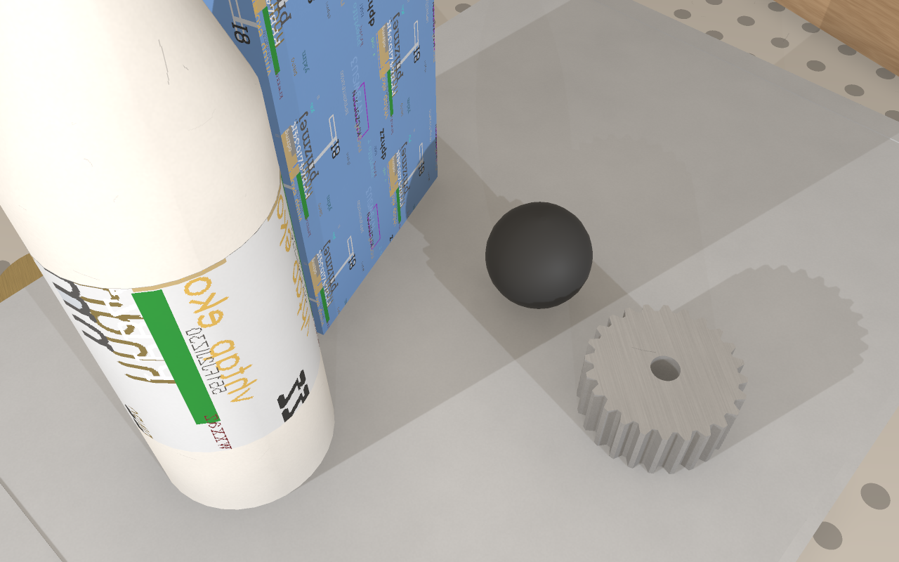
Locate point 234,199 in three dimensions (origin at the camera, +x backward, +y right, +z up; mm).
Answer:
(-172, -45, 17)

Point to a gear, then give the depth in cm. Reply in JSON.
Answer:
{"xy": [652, 404], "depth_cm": 26.0}

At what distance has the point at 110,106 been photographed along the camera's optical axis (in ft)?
0.480

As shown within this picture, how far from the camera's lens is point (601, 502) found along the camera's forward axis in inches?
10.40

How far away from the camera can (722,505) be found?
0.263 metres

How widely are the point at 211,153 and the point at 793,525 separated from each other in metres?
0.211

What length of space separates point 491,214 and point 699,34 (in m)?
0.171

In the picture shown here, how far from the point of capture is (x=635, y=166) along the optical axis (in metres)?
0.363

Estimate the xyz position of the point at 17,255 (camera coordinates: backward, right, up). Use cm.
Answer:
(-70.6, -37.4, 2.2)

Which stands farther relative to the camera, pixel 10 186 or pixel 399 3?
pixel 399 3

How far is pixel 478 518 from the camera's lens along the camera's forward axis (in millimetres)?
261

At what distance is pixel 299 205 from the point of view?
0.253 m

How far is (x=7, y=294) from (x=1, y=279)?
1.5 cm

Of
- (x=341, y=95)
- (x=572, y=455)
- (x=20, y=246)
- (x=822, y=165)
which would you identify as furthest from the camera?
(x=20, y=246)

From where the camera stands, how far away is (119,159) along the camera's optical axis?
15.1 cm

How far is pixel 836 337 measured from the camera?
0.305 metres

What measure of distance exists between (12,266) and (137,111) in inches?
18.58

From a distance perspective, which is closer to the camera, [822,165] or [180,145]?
[180,145]
